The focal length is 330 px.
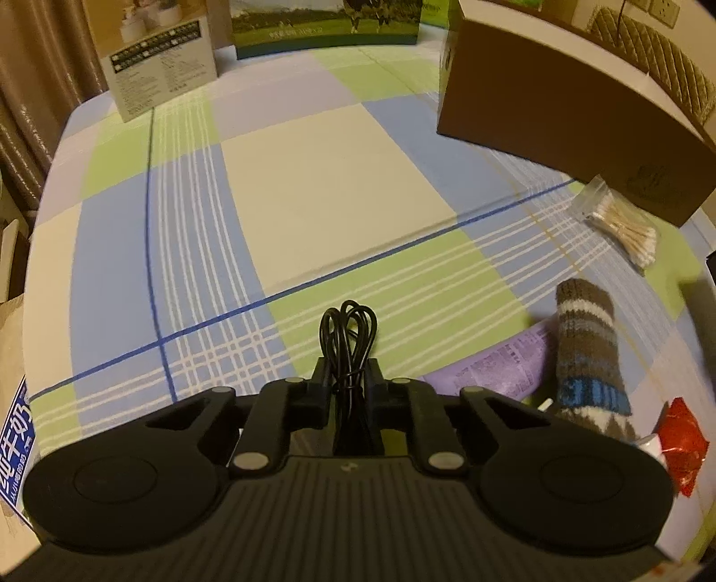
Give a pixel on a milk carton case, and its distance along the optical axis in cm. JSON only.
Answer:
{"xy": [326, 22], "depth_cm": 35.2}

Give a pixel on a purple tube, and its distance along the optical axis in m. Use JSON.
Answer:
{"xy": [492, 366], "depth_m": 0.160}

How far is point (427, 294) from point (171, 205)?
20.1cm

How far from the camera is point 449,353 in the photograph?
181 millimetres

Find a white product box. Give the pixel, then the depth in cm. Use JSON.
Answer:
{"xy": [161, 67], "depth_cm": 27.4}

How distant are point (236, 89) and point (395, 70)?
7.72 inches

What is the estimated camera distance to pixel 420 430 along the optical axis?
72 mm

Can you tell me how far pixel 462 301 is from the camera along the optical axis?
198 mm

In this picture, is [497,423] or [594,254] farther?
[594,254]

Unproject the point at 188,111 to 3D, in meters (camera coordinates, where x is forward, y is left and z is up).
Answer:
(0.298, 0.176, 0.189)

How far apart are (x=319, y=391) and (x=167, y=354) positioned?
0.119 metres

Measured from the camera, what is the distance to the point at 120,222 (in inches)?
8.63

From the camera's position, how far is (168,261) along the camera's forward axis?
0.668 ft

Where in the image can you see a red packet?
(682, 440)

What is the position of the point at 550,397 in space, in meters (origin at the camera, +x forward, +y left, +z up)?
(0.162, -0.118, -0.066)

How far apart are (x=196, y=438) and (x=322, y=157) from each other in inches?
9.41

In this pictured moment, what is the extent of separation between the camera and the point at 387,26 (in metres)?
0.373

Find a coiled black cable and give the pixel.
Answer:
[348, 329]

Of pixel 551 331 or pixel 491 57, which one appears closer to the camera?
pixel 551 331

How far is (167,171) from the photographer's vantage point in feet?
0.816

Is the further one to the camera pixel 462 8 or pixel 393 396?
pixel 462 8

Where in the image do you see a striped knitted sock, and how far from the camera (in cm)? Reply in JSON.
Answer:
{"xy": [586, 344], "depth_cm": 12.5}

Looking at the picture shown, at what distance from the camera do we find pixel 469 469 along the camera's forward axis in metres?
0.058
